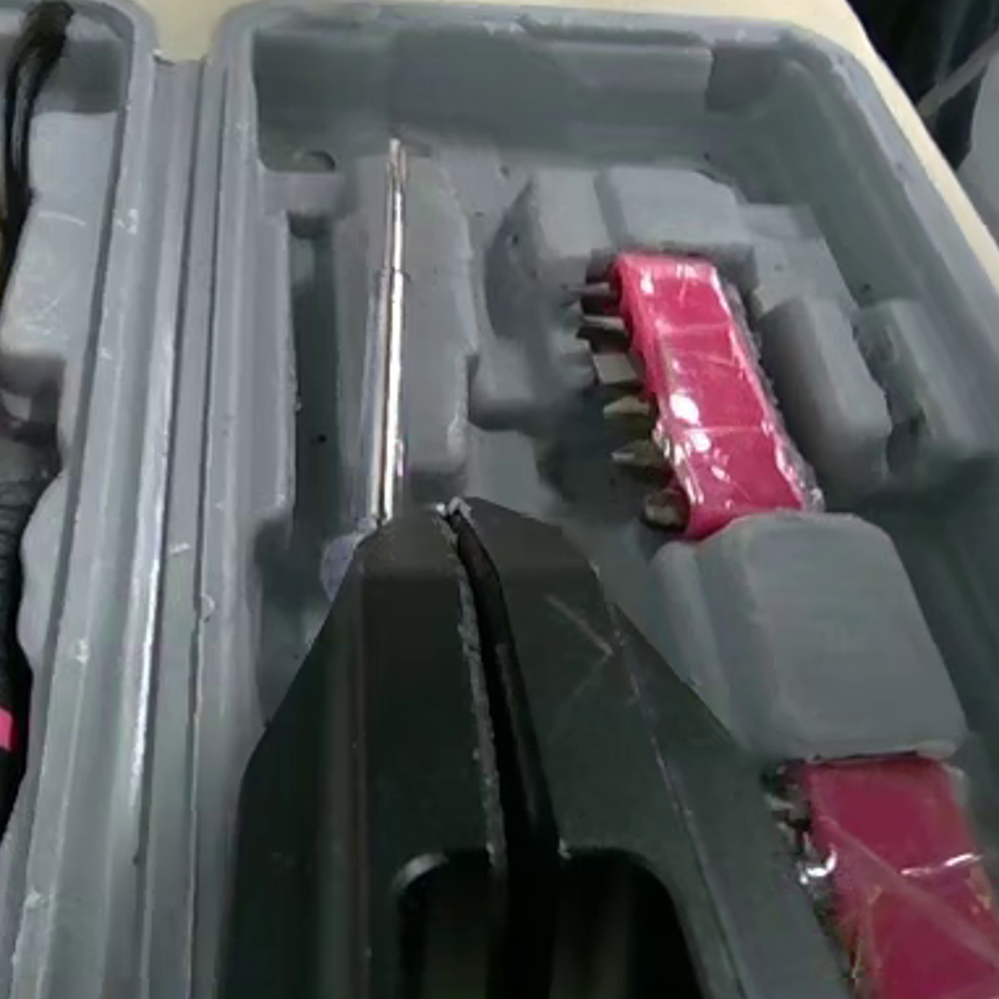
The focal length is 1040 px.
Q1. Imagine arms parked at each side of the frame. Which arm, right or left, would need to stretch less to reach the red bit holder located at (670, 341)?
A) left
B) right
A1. B

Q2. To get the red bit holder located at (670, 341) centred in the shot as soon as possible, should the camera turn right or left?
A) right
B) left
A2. A

